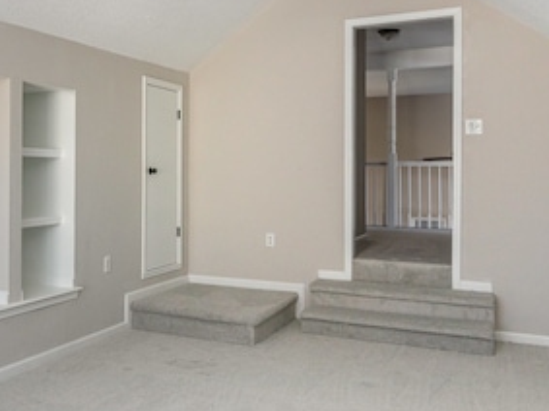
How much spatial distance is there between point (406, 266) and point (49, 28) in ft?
11.3

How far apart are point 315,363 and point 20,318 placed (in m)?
2.01

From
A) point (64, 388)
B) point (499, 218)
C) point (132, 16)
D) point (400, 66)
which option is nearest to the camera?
point (64, 388)

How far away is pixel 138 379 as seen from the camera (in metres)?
4.00

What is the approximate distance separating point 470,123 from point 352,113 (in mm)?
913

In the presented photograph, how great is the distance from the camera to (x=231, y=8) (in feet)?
17.7

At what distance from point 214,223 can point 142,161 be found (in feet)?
3.56

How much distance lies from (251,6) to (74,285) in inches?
114

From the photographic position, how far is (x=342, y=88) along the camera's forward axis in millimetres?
5657

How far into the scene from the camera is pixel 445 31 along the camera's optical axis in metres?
7.94

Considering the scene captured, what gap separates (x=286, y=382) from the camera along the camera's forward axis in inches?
162

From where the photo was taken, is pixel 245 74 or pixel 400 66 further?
pixel 400 66

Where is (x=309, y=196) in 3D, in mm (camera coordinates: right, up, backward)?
(276, 86, -5804)

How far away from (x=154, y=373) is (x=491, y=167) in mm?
3053

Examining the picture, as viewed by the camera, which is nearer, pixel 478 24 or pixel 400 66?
pixel 478 24

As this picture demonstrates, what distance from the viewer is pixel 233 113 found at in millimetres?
5956

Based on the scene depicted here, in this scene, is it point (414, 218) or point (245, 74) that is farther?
point (414, 218)

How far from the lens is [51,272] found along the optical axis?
456 centimetres

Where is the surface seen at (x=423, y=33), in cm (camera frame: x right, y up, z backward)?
(173, 208, -804)

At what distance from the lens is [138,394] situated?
3735mm

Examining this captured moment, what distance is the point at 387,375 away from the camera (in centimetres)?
437

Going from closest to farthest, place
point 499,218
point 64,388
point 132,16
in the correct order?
point 64,388 < point 132,16 < point 499,218

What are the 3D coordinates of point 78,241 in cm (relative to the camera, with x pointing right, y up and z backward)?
(-145, -27, -456)
